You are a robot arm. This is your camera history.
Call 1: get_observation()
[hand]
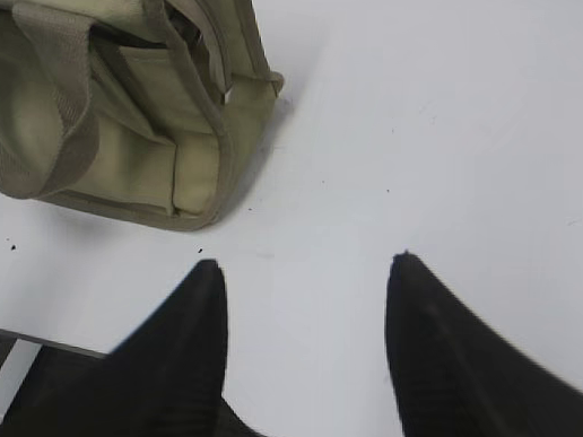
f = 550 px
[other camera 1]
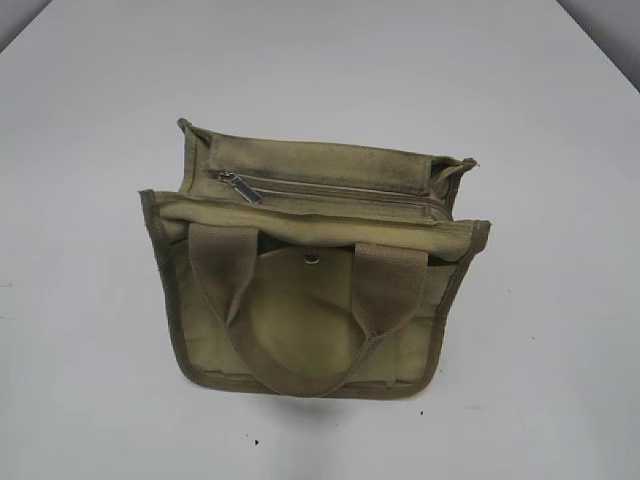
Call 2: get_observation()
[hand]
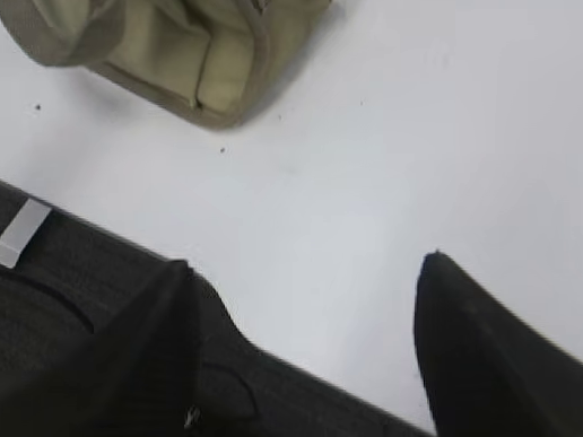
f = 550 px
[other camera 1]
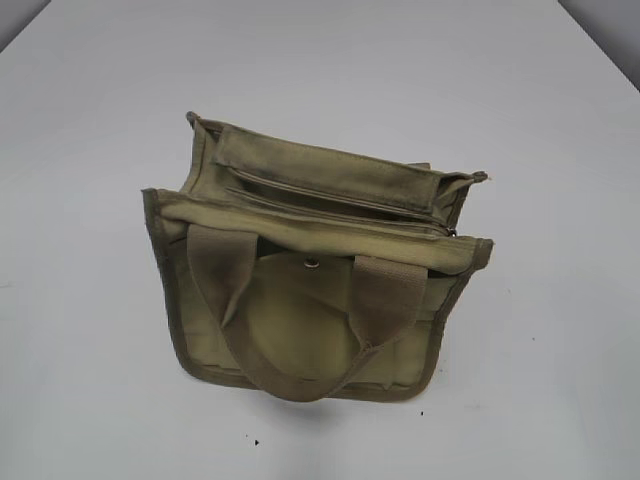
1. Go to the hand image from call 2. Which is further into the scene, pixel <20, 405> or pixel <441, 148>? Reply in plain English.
The more distant is pixel <441, 148>.
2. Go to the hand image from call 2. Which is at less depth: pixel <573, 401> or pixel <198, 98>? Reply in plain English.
The closer one is pixel <573, 401>.
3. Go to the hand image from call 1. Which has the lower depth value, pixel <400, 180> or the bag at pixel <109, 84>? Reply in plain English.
It looks like the bag at pixel <109, 84> is nearer.
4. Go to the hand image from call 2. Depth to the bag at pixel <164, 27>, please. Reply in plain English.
Maybe 13.4 inches.
